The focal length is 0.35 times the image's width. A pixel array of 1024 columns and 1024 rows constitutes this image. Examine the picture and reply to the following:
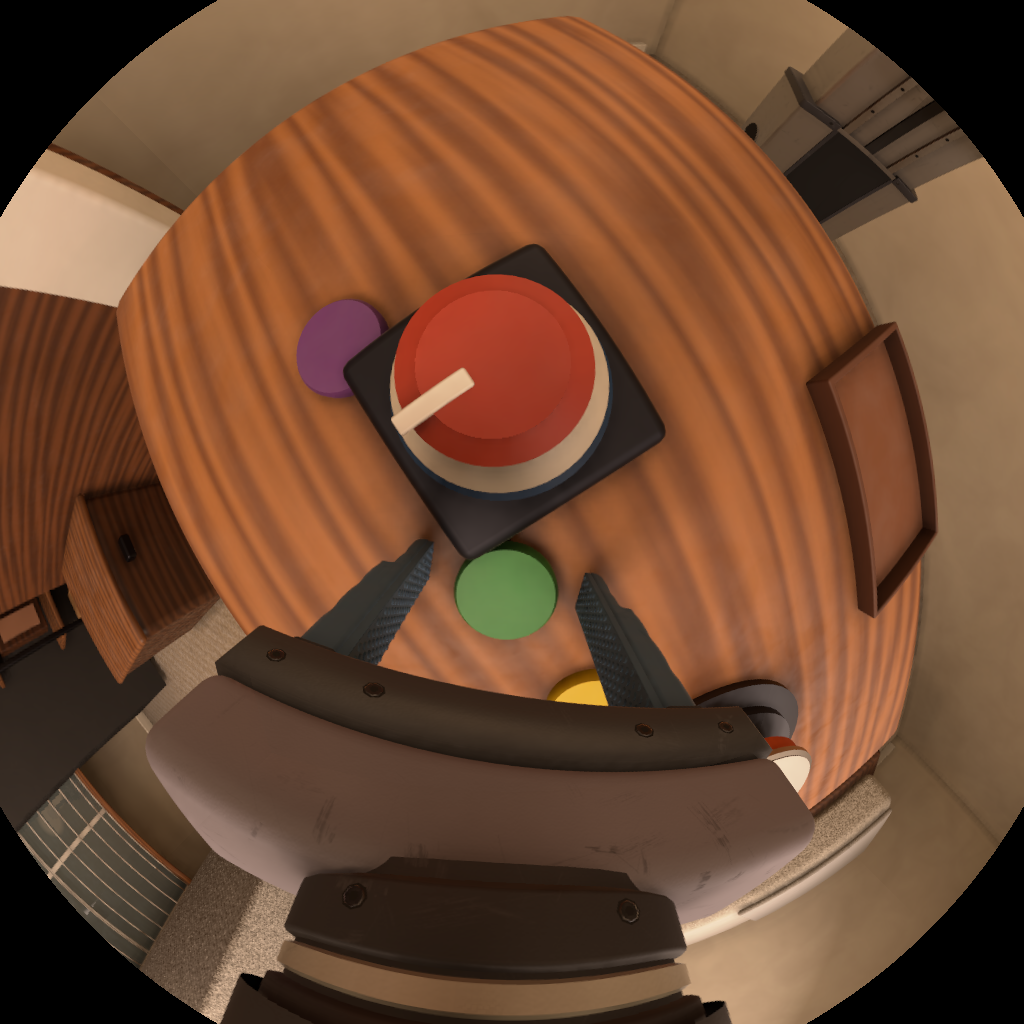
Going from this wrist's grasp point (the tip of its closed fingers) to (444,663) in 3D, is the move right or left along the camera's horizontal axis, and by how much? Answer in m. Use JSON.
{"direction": "left", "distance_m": 0.041}

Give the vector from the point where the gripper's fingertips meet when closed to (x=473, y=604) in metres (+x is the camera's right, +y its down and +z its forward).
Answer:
(-0.019, 0.015, -0.008)

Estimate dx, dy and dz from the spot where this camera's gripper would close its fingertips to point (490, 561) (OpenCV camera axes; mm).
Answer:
(-8, -11, -13)

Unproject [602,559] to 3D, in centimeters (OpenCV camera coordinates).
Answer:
(5.3, 2.8, 20.3)

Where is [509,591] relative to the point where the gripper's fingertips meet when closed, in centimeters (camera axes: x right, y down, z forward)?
(0.2, 0.7, -1.1)

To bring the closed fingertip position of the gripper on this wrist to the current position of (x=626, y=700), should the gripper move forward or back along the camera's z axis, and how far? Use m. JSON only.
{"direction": "back", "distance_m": 0.097}

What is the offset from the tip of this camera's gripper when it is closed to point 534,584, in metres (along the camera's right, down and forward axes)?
(0.016, 0.003, -0.011)

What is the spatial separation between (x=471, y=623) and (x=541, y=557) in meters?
0.057

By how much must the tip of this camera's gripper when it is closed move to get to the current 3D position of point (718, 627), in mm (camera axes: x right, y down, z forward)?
(148, 44, 7)

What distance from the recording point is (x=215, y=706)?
4.1 cm

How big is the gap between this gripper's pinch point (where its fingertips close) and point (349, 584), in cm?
10.1

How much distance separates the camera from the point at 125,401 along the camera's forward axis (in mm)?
465

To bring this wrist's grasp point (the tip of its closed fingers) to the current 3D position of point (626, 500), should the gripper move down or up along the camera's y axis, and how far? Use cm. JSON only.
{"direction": "up", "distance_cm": 4.4}

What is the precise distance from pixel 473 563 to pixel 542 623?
2.11 inches

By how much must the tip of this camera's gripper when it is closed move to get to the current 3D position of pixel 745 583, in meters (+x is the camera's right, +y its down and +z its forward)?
(0.164, 0.012, 0.001)

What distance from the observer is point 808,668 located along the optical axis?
223 millimetres

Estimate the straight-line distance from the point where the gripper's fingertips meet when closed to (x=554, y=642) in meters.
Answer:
0.055

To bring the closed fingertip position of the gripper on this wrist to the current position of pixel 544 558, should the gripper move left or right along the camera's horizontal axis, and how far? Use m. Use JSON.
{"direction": "right", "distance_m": 0.022}

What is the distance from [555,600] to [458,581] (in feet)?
0.183

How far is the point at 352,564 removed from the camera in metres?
0.205
